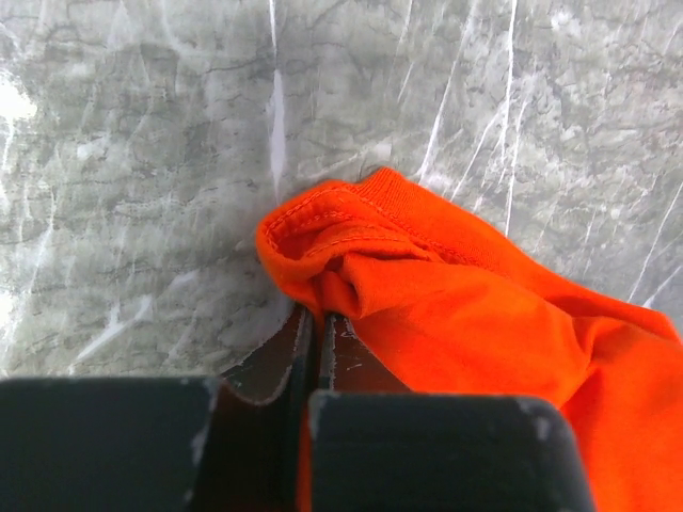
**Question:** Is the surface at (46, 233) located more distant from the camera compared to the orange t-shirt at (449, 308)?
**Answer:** No

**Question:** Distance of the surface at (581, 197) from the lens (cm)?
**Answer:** 21.1 cm

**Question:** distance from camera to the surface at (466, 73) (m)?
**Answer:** 0.155 m

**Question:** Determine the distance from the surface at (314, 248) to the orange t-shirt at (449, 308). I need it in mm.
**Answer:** 54 mm

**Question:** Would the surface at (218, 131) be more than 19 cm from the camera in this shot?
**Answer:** No

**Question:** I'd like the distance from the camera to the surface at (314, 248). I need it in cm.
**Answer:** 13.6 cm

